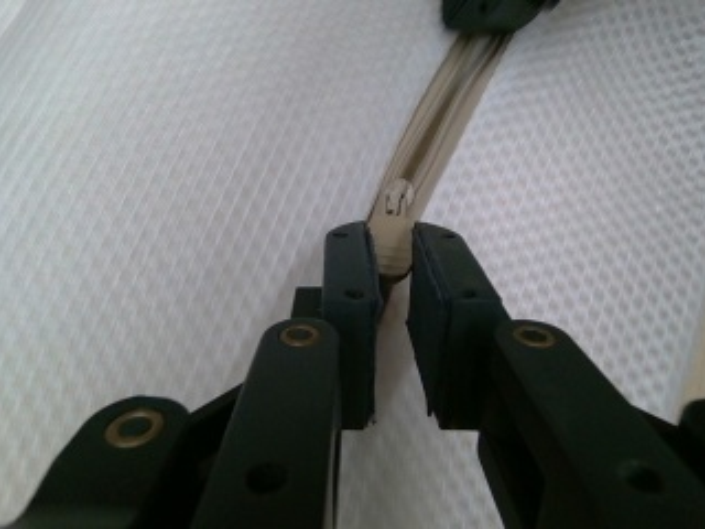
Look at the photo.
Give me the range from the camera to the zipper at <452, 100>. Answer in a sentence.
Along the camera's viewing axis, the zipper at <452, 100> is 130 millimetres out.
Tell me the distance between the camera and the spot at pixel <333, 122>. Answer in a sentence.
Seen from the camera, the spot at pixel <333, 122> lies at a depth of 128 millimetres.
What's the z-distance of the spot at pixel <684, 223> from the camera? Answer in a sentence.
The depth at the spot at pixel <684, 223> is 131 millimetres.
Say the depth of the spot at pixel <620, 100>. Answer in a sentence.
The depth of the spot at pixel <620, 100> is 138 millimetres.
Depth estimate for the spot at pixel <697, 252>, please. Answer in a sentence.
From the viewpoint of this photo, the spot at pixel <697, 252> is 129 millimetres away.
